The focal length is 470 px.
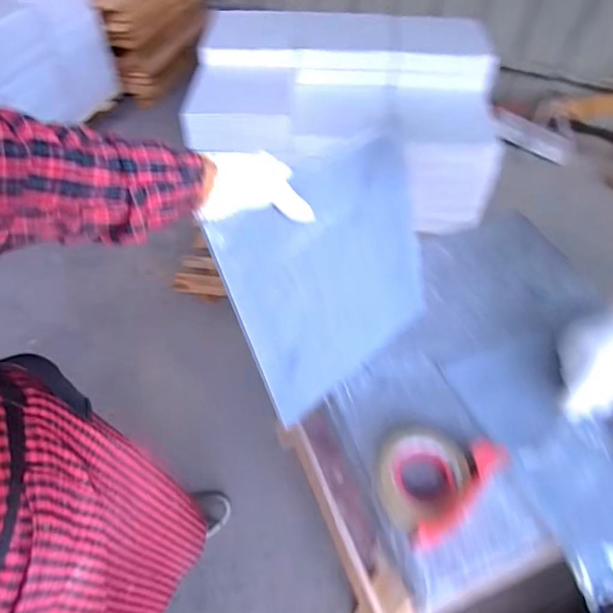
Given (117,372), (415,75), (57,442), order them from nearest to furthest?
(57,442) → (117,372) → (415,75)

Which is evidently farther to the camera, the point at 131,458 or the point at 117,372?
the point at 117,372

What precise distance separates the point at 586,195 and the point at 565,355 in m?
1.571

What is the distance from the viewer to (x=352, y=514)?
842mm

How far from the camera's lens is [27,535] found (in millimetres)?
346

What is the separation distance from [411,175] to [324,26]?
2.353 feet

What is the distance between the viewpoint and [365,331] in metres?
0.670

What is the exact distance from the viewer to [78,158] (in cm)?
35.3

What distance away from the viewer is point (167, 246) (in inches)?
66.42

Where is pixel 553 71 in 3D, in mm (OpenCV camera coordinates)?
(1076, -1021, 2043)

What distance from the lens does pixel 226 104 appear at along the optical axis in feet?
5.663

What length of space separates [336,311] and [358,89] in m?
1.232

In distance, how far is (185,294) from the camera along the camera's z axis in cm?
150.4

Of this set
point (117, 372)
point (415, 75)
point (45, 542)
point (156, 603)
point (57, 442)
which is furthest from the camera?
point (415, 75)

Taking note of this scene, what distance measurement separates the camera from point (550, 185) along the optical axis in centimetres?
195.7

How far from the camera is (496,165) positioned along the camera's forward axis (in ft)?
4.653

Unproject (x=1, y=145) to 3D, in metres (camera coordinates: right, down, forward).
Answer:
(-0.208, -0.110, 0.321)

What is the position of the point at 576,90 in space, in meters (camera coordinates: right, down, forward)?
(1.179, -0.943, 2.054)

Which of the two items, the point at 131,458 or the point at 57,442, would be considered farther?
the point at 131,458

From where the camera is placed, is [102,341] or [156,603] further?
[102,341]

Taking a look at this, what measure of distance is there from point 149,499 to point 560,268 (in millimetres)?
731

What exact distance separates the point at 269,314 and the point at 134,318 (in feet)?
3.323

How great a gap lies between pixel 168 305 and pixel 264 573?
0.813 meters
